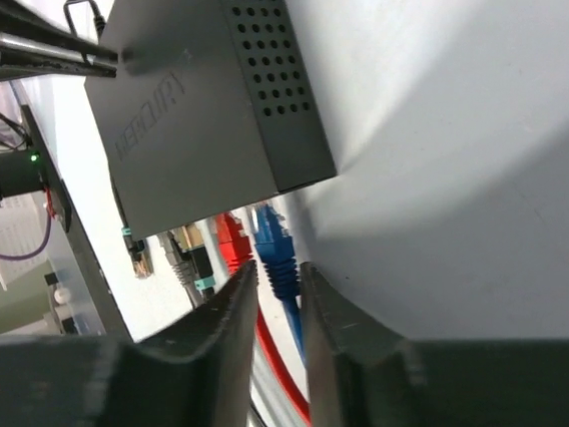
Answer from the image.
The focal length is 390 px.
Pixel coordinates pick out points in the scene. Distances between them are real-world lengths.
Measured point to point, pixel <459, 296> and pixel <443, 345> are 0.075 metres apart.
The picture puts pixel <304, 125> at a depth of 0.125 metres.
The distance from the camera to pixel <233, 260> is 0.168 metres.
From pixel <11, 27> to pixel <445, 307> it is 0.183 metres.
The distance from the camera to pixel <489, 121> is 0.088 metres.
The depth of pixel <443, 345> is 0.033 metres.
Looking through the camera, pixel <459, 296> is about 0.101 metres away.
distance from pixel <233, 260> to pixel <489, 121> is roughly 0.112 metres
